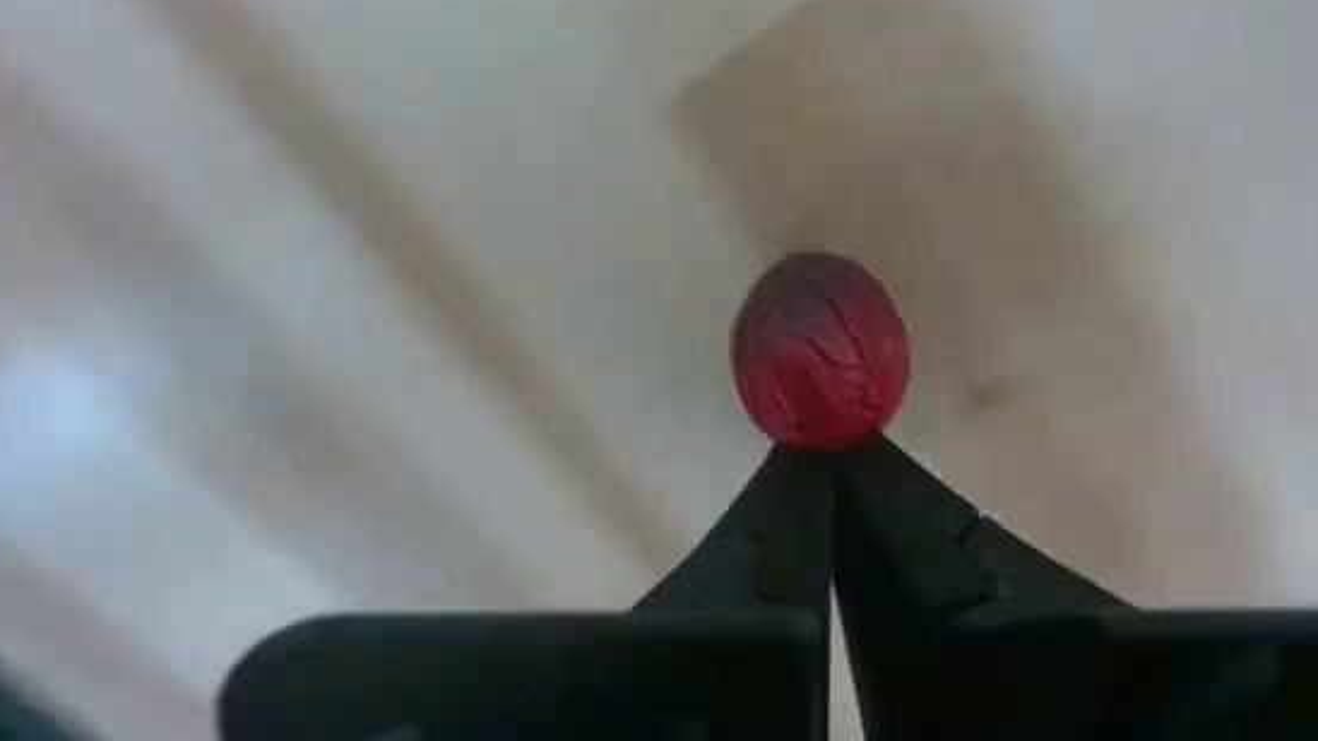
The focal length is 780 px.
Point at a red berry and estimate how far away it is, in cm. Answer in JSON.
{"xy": [821, 350], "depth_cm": 9.7}
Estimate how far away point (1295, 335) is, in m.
0.114
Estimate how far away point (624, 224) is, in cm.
10.4
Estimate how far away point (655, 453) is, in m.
0.117
